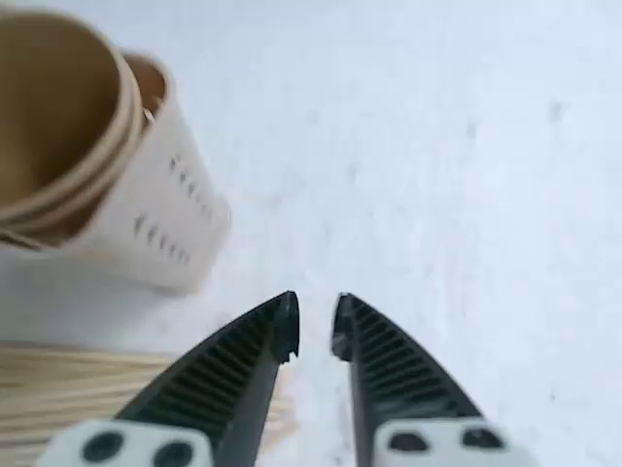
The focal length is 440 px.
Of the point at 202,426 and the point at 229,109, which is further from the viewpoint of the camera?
the point at 229,109

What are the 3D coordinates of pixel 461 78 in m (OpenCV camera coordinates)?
(0.113, -0.108, 0.322)

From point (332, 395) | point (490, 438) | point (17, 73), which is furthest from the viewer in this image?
point (332, 395)

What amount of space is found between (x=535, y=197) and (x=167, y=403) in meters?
0.294

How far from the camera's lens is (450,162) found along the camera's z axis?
30.9 cm

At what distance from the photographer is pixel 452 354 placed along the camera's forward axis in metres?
0.288

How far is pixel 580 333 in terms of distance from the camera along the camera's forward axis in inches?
11.52

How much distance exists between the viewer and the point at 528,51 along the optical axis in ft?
1.077

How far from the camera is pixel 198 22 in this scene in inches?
12.75

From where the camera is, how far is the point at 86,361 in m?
0.271

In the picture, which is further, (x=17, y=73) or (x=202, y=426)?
(x=17, y=73)

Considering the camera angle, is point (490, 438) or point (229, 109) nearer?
point (490, 438)

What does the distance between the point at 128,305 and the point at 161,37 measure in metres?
0.192

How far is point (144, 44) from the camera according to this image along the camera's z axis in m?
0.319

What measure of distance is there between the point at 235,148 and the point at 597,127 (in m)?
0.260

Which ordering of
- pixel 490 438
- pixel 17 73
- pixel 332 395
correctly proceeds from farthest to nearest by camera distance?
pixel 332 395
pixel 17 73
pixel 490 438

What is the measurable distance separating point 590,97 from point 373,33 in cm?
16.5

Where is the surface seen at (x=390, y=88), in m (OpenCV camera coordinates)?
(0.061, -0.100, 0.318)

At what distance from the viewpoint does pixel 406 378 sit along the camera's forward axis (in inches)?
3.61

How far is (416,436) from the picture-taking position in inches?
2.97

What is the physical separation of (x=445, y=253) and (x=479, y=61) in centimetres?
14.5

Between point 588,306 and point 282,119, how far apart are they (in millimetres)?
243

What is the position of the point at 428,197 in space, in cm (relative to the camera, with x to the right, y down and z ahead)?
(8.4, -2.0, 30.4)
